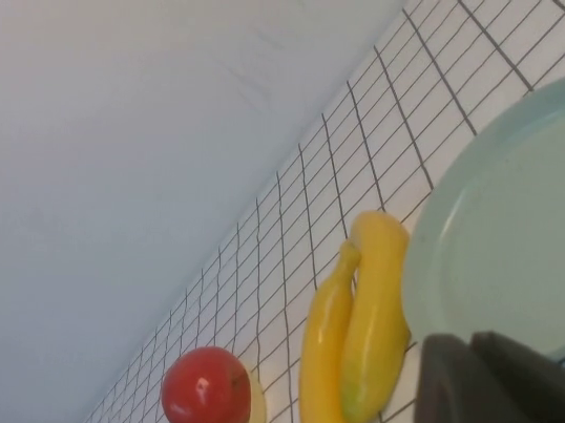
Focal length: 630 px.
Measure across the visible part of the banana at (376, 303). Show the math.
Real span: about 15.4 cm
Endpoints: (371, 419), (381, 212)
Apparent span = sqrt((381 - 371)^2 + (419 - 212)^2) = 207 px
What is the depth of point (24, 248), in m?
0.884
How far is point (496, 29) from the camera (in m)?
0.513
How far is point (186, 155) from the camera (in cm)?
81.3
